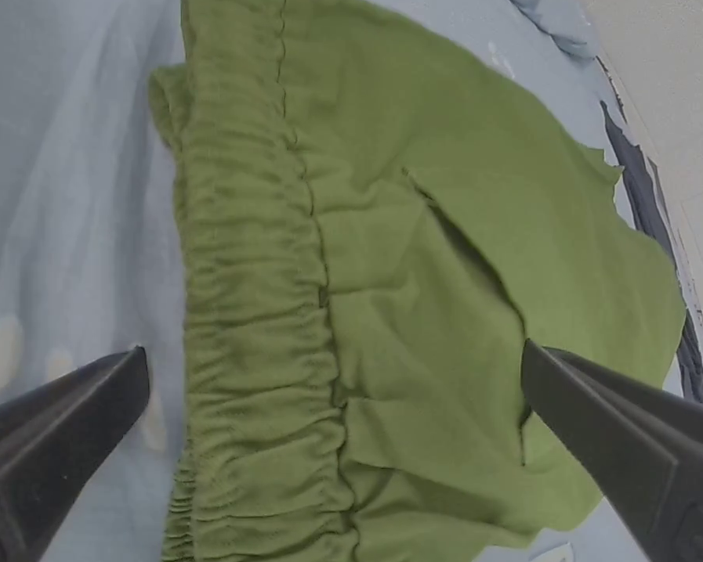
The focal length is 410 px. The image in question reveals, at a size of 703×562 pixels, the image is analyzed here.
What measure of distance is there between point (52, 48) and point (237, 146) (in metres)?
0.071

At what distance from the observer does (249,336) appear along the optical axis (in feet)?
0.286

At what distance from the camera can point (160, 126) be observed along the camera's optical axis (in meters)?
0.108

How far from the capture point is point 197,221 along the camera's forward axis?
0.087m

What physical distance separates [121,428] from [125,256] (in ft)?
0.142

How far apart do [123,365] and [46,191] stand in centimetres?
4.9

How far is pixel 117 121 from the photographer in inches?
4.06

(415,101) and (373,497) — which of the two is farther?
(415,101)

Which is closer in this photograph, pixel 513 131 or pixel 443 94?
pixel 443 94

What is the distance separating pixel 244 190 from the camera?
0.092 m

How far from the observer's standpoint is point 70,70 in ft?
0.308

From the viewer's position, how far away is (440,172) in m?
0.160

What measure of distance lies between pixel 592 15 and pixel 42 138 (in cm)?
139.1

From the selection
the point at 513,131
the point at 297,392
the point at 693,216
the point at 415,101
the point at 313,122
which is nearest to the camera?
the point at 297,392

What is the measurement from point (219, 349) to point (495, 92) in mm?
204

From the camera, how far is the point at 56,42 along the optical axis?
9.1cm

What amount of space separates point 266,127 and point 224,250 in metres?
0.036

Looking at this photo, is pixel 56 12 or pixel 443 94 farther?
pixel 443 94

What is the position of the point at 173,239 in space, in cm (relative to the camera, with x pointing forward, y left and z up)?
(11.0, 5.0, 1.0)

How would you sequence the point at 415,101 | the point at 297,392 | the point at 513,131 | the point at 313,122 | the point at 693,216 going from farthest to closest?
the point at 693,216, the point at 513,131, the point at 415,101, the point at 313,122, the point at 297,392

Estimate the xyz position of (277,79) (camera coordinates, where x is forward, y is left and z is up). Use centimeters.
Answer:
(10.9, 2.3, 5.9)

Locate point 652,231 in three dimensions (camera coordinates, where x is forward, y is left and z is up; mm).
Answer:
(556, -470, 49)

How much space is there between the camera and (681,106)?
778 millimetres
